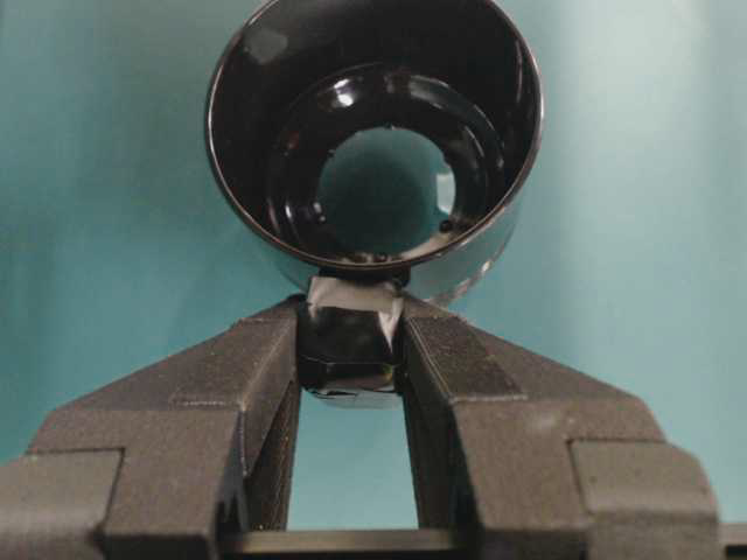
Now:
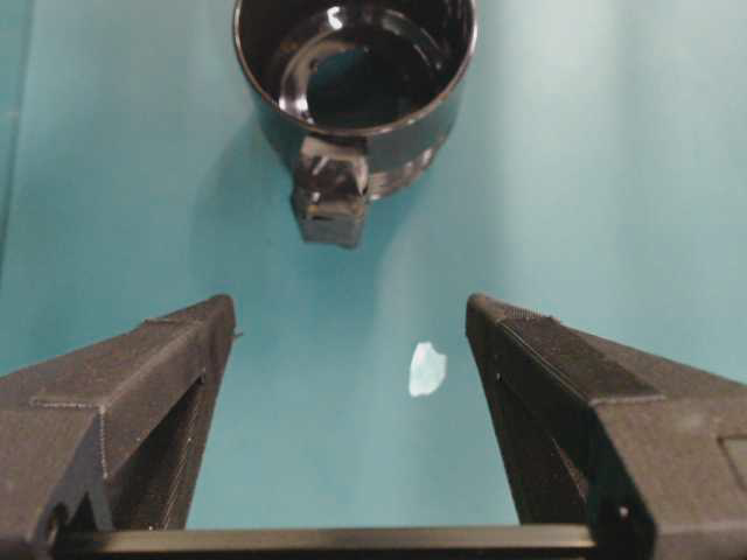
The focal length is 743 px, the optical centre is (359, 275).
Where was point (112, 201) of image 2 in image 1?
[71, 311]
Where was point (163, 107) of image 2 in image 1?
[135, 185]
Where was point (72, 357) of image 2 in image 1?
on the gripper
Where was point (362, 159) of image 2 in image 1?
[395, 303]
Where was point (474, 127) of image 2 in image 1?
[536, 205]
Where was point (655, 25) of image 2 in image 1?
out of view
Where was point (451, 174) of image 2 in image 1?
[507, 269]
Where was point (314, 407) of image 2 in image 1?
out of view
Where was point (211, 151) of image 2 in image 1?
[197, 242]
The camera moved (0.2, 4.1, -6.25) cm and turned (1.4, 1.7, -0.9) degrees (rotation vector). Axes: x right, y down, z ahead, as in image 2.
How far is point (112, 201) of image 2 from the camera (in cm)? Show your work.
Match in image 1: (71, 311)
Lens distortion: small
Corrected for the turn = (71, 311) rotated by (-1.4, -1.7, 0.9) degrees = (44, 325)
Disparity in y = 325 - 201 = 124 px
Pixels from centre = 325 - 275 = 50 px
Depth = (focal length · move down - pixels from centre · move ahead) / disparity = (743 · 4.1 - 50 · (-6.25)) / 124 = (3046.3 - (-312.5)) / 124 = 3358.8 / 124 = 27.1 cm
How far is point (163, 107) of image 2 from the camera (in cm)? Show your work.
Match in image 1: (135, 185)
Lens distortion: small
Corrected for the turn = (135, 185) rotated by (-1.4, -1.7, 0.9) degrees = (113, 199)
Disparity in y = 199 - 107 = 92 px
Pixels from centre = 199 - 275 = -76 px
Depth = (focal length · move down - pixels from centre · move ahead) / disparity = (743 · 4.1 - (-76) · (-6.25)) / 92 = (3046.3 - 475) / 92 = 2571.3 / 92 = 27.9 cm
